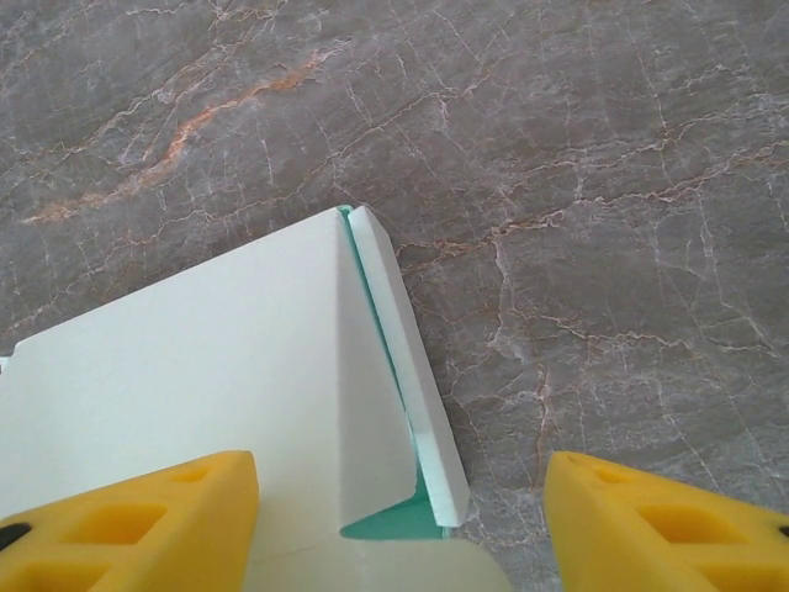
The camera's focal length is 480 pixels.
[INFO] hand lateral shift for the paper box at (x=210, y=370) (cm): left by 5.9
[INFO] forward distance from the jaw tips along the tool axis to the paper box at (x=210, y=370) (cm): 5.4
